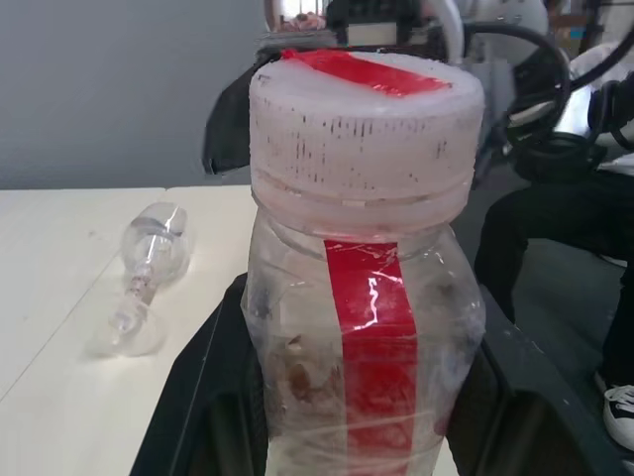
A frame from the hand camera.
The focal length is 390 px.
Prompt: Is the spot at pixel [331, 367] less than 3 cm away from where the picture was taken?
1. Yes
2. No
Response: 2

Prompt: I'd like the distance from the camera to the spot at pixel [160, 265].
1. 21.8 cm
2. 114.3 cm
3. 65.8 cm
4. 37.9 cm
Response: 4

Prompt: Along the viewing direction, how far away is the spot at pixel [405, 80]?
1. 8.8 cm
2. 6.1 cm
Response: 2

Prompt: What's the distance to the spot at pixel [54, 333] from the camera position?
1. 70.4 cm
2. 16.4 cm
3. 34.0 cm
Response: 3

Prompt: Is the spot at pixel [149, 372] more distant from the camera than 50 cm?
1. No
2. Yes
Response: 1

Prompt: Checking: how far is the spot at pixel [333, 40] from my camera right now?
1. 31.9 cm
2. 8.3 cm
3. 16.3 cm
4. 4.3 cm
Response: 3

